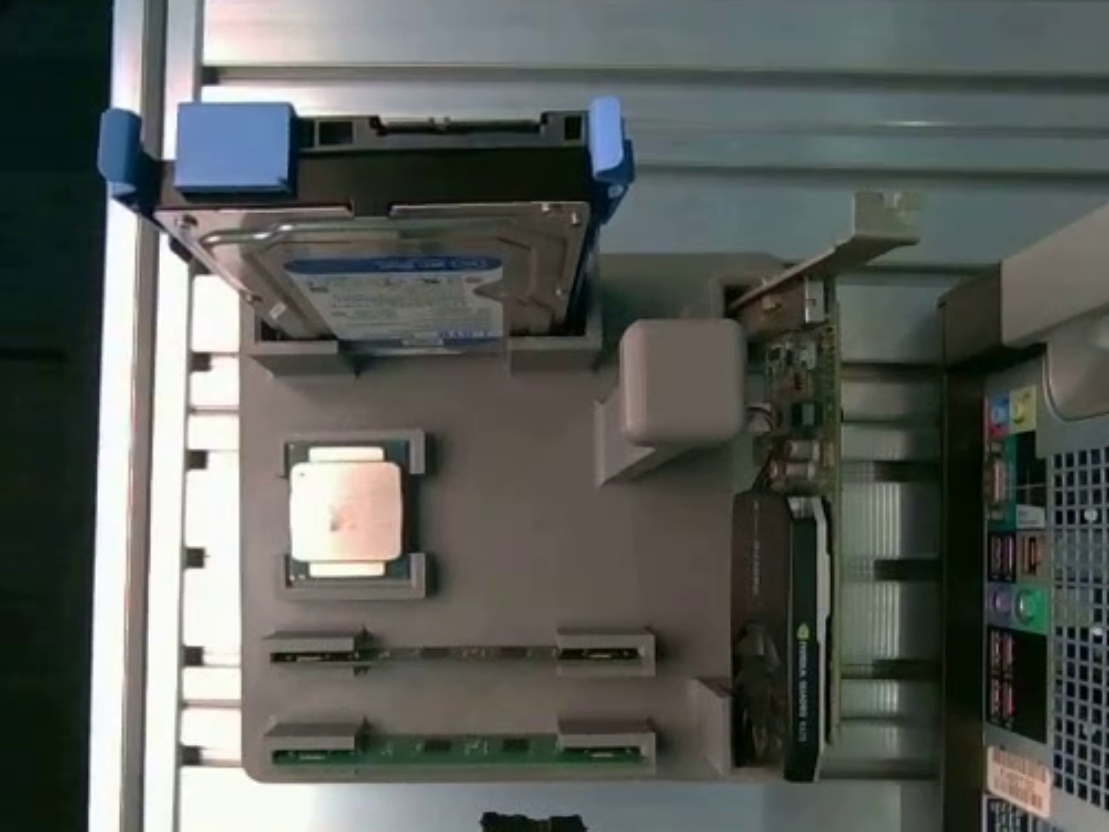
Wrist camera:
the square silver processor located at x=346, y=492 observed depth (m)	0.330
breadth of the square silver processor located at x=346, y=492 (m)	0.042
